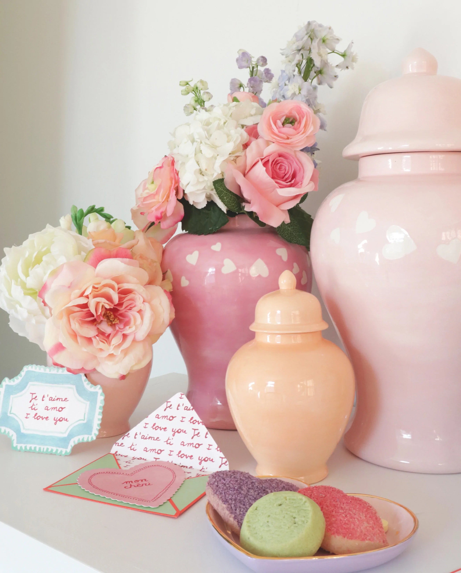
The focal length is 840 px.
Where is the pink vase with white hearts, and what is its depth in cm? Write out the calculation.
Position in the image: (224, 301)
Endpoints: (195, 409), (248, 218)
Size in pixels = √((248 - 195)² + (409 - 218)²) = 198 px
True size ≈ 23.5 cm
Distance from the camera = focal length × true size / size in pixels = 840 × 23.5 / 198 = 99.7 cm
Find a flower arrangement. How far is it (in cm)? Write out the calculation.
Position in the image: (247, 146)
Endpoints: (161, 241), (350, 43)
Size in pixels = √((350 - 161)² + (241 - 43)²) = 274 px
True size ≈ 32.3 cm
Distance from the camera = focal length × true size / size in pixels = 840 × 32.3 / 274 = 99.0 cm
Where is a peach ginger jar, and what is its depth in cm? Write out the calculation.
Position in the image: (289, 387)
Endpoints: (286, 270), (296, 478)
Size in pixels = √((296 - 286)² + (478 - 270)²) = 208 px
True size ≈ 20.8 cm
Distance from the camera = focal length × true size / size in pixels = 840 × 20.8 / 208 = 84.0 cm
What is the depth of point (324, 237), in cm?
89.1
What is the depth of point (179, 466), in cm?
88.5
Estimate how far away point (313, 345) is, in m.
0.852
